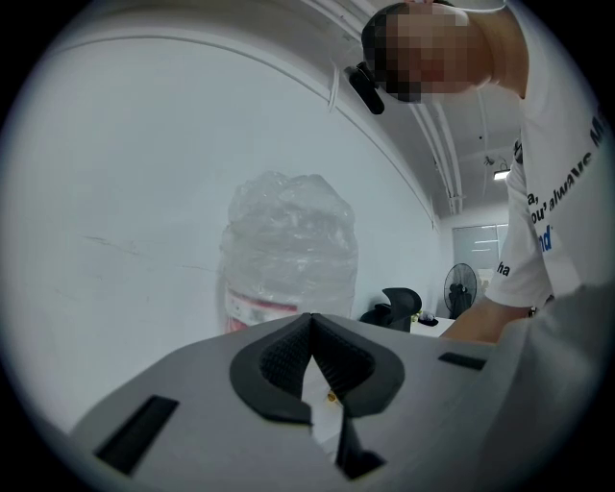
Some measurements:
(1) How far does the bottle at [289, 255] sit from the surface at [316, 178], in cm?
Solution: about 12.7 centimeters
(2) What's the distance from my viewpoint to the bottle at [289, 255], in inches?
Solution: about 7.1 inches
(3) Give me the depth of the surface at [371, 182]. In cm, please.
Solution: about 79.6 centimeters
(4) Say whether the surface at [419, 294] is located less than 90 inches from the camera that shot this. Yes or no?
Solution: yes
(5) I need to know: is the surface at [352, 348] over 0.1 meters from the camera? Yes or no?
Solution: no
